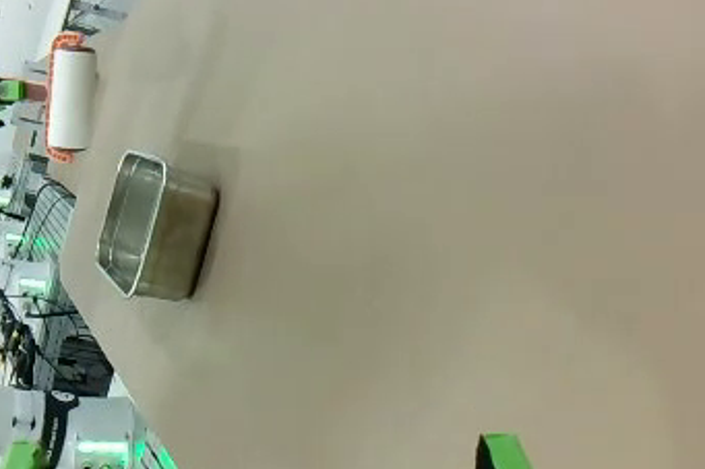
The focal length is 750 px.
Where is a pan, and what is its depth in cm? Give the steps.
Position in the image: (160, 228)
Opposite edges: (139, 297), (173, 167)
Apparent span = √((173 - 139)² + (297 - 167)²) = 134 px
Real span ≈ 11.5 cm
Depth = focal length × real span / apparent span = 750 × 11.5 / 134 = 64.4 cm
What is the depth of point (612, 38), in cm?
29.4
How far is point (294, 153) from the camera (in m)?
0.543
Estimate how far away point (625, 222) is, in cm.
27.3
